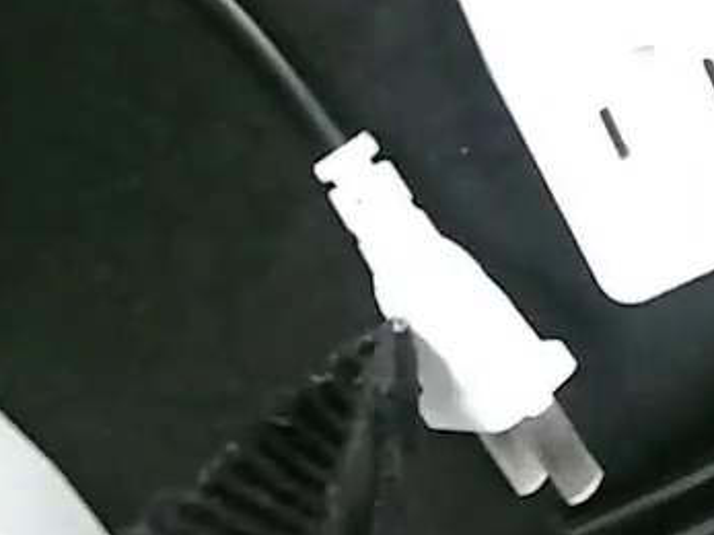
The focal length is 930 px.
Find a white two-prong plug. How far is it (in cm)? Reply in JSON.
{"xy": [490, 377], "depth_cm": 12.6}
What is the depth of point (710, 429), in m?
0.143
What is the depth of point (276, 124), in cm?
12.4
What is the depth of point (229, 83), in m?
0.122
